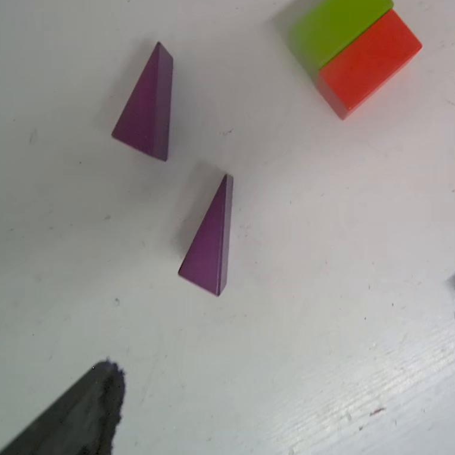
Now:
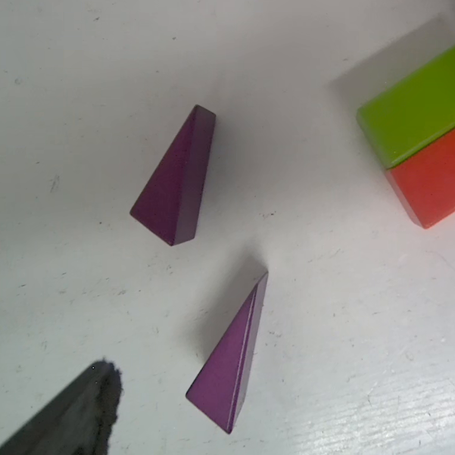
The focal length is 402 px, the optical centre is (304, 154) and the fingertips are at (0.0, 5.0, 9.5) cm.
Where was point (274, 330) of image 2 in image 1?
[243, 223]
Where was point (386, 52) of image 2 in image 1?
out of view
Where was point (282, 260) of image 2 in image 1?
[242, 166]
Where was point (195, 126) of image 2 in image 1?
[159, 59]
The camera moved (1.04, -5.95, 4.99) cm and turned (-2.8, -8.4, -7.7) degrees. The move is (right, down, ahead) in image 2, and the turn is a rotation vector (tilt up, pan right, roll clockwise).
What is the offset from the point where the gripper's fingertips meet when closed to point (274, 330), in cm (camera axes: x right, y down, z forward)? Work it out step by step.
Match in image 1: (243, 223)
Lens distortion: small
With the camera's turn undone = (243, 223) rotated by (2.8, 8.4, 7.7) degrees = (295, 198)
Disparity in y = 198 − 330 = -132 px
Pixels from centre = 198 − 154 = 44 px
Depth = (focal length × move down − pixels from centre × move ahead) ÷ disparity = (402 × (-5.95) − 44 × 4.99) ÷ (-132) = (-2391.9 − 219.56) ÷ (-132) = -2611.46 ÷ (-132) = 19.8 cm
Right of the camera ≈ -1.5 cm
Down from the camera ≈ 8.1 cm
Offset = (right, down, depth) − fingertips = (-1.5, 8.1, 19.8) − (0.0, 5.0, 9.5) = (-1.5, 3.1, 10.3) cm
Is that point where the fingertips would close? no
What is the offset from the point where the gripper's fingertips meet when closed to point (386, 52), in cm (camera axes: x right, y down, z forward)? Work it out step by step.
Match in image 1: out of view, so can't triangulate
Depth by eye ≈ 21.1 cm
Right of the camera ≈ 4.3 cm
Down from the camera ≈ -5.0 cm
Offset = (right, down, depth) − fingertips = (4.3, -5.0, 21.1) − (0.0, 5.0, 9.5) = (4.3, -10.0, 11.6) cm
Is that point where the fingertips would close? no
